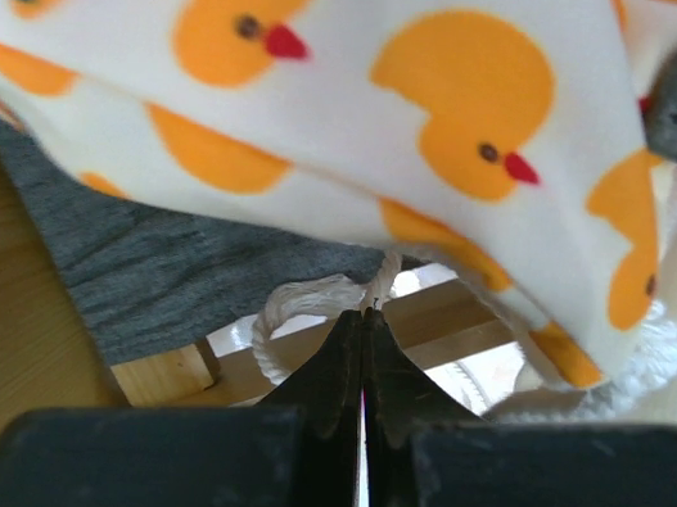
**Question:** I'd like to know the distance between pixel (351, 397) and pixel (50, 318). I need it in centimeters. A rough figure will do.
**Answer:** Roughly 13 cm in a straight line.

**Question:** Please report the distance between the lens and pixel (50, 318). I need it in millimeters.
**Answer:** Close to 167 mm.

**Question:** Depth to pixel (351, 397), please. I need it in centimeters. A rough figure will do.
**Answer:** Estimated at 8 cm.

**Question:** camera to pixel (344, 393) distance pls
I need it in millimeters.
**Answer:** 85 mm or so.

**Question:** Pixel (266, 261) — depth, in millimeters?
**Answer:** Roughly 177 mm.

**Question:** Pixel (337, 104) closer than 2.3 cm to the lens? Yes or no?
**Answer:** No.

